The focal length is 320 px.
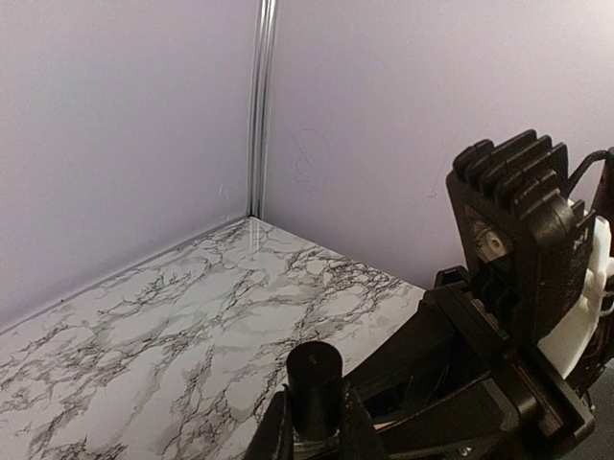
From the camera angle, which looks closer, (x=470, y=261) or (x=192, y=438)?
(x=470, y=261)

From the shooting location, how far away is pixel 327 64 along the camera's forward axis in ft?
2.090

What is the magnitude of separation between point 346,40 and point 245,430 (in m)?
0.707

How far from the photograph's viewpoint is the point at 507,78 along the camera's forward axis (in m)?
0.449

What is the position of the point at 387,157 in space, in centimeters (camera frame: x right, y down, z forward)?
(15.2, -16.1, 63.9)

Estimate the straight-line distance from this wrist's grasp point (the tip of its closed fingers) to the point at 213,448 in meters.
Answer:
0.308

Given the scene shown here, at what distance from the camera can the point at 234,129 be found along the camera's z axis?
2.419ft

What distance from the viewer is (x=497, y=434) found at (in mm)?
80

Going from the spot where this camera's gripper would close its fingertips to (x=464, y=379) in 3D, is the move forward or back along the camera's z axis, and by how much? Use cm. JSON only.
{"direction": "forward", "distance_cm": 1.9}

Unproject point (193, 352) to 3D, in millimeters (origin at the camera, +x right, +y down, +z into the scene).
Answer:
(-174, 168, 430)

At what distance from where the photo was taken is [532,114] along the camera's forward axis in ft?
1.467

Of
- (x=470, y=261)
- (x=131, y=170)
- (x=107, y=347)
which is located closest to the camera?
(x=470, y=261)

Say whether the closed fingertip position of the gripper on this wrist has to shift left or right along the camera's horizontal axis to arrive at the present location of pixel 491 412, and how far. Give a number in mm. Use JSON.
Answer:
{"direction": "right", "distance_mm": 57}

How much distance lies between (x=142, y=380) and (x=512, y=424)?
0.435 m

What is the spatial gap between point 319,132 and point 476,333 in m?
0.657

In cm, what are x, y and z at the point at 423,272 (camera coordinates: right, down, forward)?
(24.0, 7.9, 67.4)

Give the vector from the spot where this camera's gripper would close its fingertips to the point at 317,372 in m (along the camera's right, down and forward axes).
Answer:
(0.000, -0.018, -0.013)

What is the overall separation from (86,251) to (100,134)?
0.727 feet

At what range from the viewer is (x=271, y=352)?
45.1 centimetres

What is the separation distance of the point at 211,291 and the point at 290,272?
16.0 centimetres

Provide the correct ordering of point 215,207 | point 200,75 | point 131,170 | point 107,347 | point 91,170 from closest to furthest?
point 107,347 → point 91,170 → point 131,170 → point 200,75 → point 215,207

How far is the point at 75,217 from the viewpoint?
0.477 m

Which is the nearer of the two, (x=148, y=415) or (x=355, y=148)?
(x=148, y=415)

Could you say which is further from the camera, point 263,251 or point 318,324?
point 263,251

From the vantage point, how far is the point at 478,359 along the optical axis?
0.104 metres

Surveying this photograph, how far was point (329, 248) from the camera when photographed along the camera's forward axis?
0.800 metres

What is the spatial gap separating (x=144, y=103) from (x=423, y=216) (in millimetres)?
594
